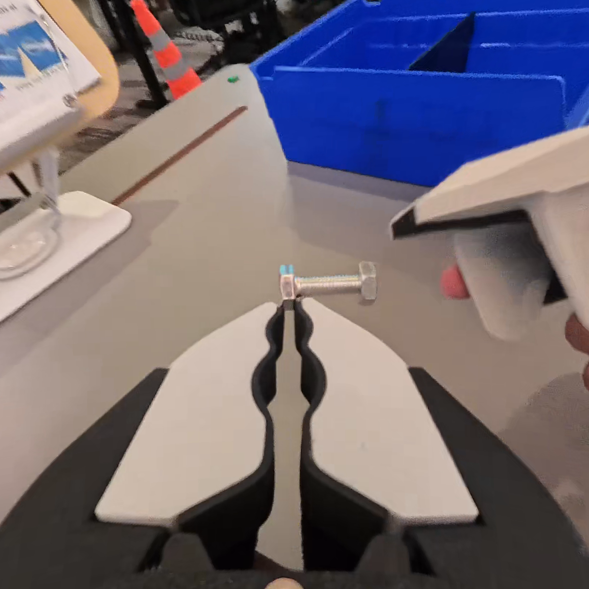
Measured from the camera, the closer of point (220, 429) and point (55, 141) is point (220, 429).
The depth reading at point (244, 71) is 74.6 cm.
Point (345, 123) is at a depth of 39.0 cm.
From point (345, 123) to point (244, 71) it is 44.7 cm.
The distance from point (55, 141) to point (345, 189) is 27.4 cm.
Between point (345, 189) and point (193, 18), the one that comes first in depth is point (345, 189).
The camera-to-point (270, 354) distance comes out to 9.8 cm.
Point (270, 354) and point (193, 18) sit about 304.1 cm from each other.
